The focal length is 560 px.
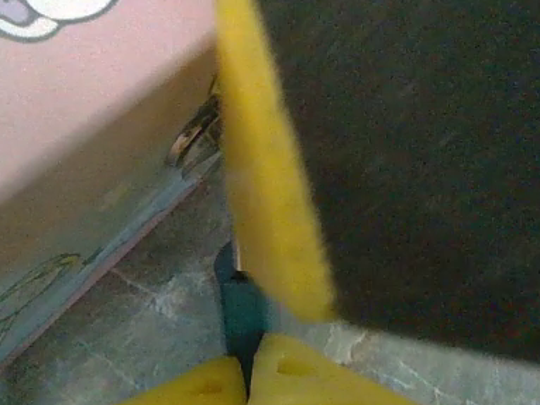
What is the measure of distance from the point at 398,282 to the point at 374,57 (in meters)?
0.016

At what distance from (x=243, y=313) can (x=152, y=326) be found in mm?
27

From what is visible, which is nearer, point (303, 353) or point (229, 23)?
point (229, 23)

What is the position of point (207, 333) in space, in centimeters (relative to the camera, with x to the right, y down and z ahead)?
(-1.4, 2.8, 12.2)

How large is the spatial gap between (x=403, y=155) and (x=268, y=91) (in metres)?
0.014

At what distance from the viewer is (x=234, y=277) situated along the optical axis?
10.2cm

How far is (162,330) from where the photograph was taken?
11.9 centimetres

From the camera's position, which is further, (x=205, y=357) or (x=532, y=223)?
(x=205, y=357)

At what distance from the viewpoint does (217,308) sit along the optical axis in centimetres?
12.5

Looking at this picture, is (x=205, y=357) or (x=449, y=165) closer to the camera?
(x=449, y=165)

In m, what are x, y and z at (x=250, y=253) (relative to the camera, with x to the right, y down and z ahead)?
(-0.002, 0.006, 0.063)

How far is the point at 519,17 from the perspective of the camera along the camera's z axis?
0.034 m

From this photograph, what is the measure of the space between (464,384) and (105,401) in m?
0.084

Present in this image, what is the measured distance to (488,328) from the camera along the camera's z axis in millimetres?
35

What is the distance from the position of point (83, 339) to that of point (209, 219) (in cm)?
3.9

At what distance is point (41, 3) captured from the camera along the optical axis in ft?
0.161

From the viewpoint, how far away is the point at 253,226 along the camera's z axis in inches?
2.26

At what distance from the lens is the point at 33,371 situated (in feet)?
0.350

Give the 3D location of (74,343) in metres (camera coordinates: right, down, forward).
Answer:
(-0.040, 0.028, 0.112)

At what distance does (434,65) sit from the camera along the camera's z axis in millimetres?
38

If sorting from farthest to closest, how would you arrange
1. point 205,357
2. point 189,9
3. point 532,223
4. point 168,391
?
point 205,357 → point 168,391 → point 189,9 → point 532,223

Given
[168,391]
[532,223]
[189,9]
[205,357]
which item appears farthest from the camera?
[205,357]
